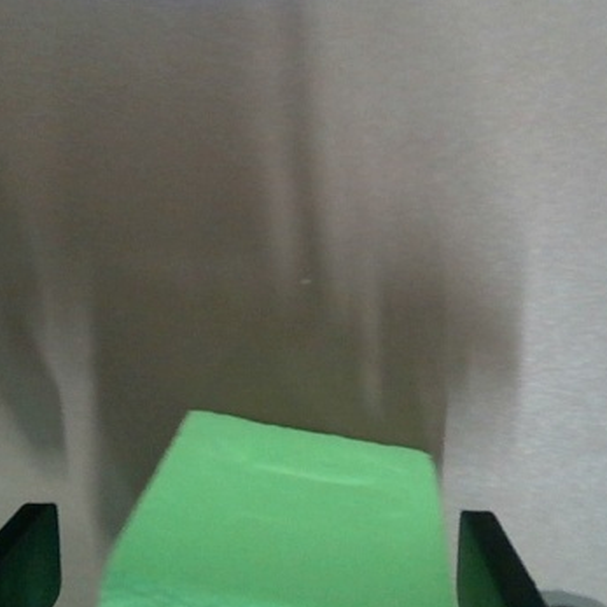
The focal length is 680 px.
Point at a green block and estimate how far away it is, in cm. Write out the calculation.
Pixel: (280, 564)
Opposite edges: (112, 556), (446, 556)
Size in the image = 446 - 112 = 334 px
Actual size ~ 6.0 cm
Depth = focal length * actual size / size in the image = 680 * 6.0 / 334 = 12.2 cm
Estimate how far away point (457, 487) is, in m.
0.165
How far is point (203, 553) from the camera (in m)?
0.117
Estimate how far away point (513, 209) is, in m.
0.146
